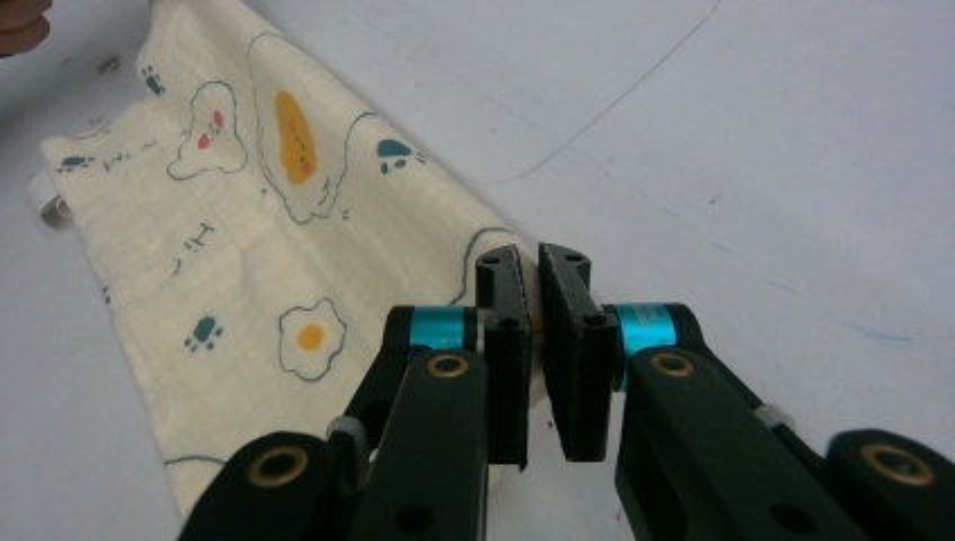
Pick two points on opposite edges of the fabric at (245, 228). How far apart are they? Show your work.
Actual span ≈ 13.9 cm
Endpoints: (128, 361), (359, 100)
Span in pixels = √((359 − 128)² + (361 − 100)²) = 349 px
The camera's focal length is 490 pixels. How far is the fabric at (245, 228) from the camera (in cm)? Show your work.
Distance = focal length × actual span / span in pixels = 490 × 13.9 / 349 = 19.5 cm
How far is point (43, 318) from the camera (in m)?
0.22
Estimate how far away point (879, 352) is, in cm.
12.4
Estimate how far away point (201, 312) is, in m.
0.20
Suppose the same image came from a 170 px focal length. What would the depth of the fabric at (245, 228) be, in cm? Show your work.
Distance = focal length × actual span / span in pixels = 170 × 13.9 / 349 = 6.8 cm
